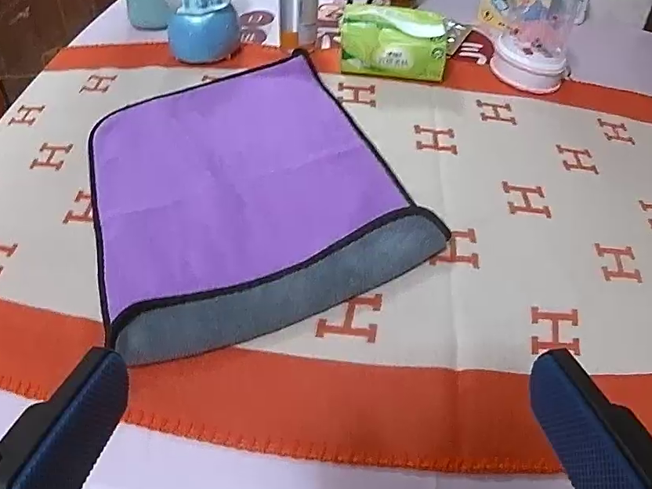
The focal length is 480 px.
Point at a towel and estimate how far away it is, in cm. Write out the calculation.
Position in the image: (241, 195)
Opposite edges: (97, 253), (383, 160)
Apparent size = √((383 - 97)² + (253 - 160)²) = 301 px
True size ≈ 29.4 cm
Depth = focal length · true size / apparent size = 480 · 29.4 / 301 = 46.9 cm
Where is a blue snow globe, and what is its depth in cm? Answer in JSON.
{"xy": [204, 19], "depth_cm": 57.8}
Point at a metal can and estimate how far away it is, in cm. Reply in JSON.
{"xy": [298, 7], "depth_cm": 59.7}
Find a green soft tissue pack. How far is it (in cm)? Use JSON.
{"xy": [394, 46], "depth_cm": 56.7}
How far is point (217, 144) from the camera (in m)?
0.503
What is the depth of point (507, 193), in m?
0.472
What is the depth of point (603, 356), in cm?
34.7
